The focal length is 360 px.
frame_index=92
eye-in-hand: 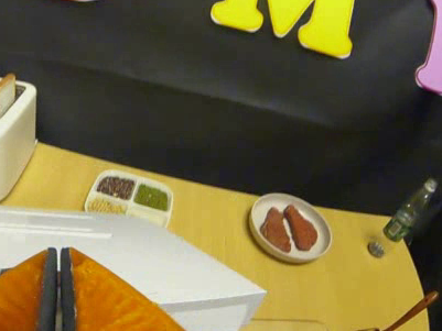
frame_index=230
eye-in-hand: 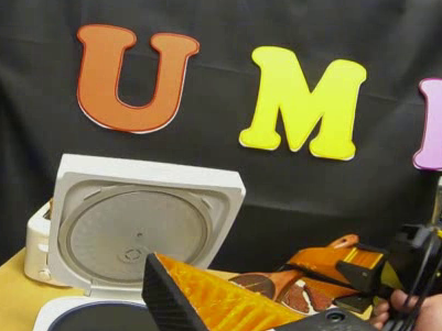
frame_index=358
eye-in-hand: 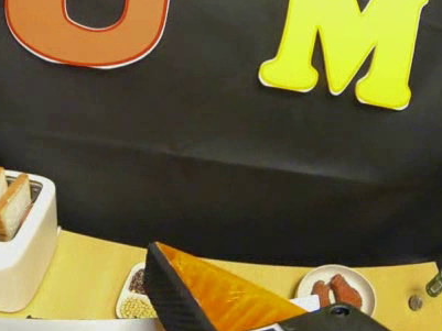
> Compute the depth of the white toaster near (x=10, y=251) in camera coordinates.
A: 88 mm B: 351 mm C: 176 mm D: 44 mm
B
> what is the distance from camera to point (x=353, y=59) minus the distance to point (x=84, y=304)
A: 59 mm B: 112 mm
B
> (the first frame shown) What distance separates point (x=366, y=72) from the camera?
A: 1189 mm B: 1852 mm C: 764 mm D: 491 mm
C
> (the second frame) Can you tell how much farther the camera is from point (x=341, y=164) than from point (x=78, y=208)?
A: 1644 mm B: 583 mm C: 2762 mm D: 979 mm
B
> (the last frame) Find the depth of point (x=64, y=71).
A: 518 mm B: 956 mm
A
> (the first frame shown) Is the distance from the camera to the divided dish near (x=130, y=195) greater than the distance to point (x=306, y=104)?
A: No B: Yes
A
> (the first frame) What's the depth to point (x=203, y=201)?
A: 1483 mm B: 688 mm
B
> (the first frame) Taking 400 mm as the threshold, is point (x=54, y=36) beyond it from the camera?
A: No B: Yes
B
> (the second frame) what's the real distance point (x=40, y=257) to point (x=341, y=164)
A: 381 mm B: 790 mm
B
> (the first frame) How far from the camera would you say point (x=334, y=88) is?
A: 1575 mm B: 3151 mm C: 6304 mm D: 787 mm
D
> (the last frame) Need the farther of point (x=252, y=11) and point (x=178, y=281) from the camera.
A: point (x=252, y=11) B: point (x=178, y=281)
A
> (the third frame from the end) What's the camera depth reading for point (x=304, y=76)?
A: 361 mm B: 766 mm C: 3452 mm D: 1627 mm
B
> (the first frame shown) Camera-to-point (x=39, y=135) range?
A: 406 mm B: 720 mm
B
